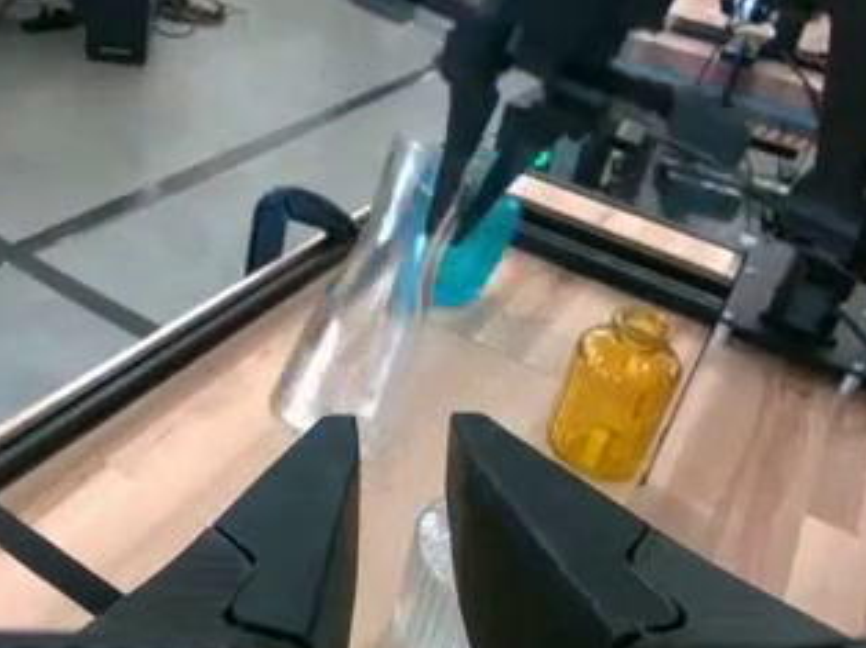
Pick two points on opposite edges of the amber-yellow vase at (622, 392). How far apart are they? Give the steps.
Physical size ≈ 6.1 cm
Edge pixels: (568, 372), (666, 409)
Size in the image = sqrt((666 - 568)^2 + (409 - 372)^2) = 105 px
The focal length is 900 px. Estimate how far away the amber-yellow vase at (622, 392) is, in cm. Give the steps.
Depth = focal length * physical size / size in the image = 900 * 6.1 / 105 = 52.3 cm
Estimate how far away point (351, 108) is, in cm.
367.2
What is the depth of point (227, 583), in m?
0.065
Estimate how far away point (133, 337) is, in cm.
213.4
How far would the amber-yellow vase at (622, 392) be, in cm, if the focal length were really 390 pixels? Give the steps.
Depth = focal length * physical size / size in the image = 390 * 6.1 / 105 = 22.7 cm
